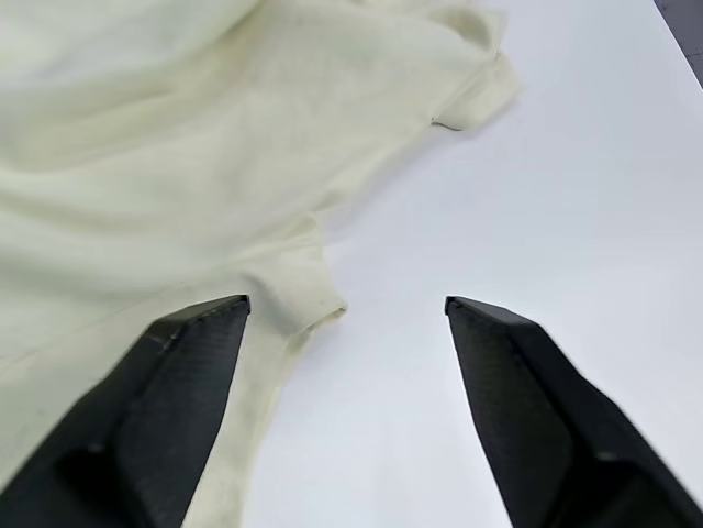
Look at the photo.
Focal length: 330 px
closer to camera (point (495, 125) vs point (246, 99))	point (246, 99)
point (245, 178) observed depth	17.8 centimetres
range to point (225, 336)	8.8 centimetres
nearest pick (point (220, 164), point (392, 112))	point (220, 164)
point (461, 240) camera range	20.7 centimetres
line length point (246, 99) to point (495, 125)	16.6 centimetres
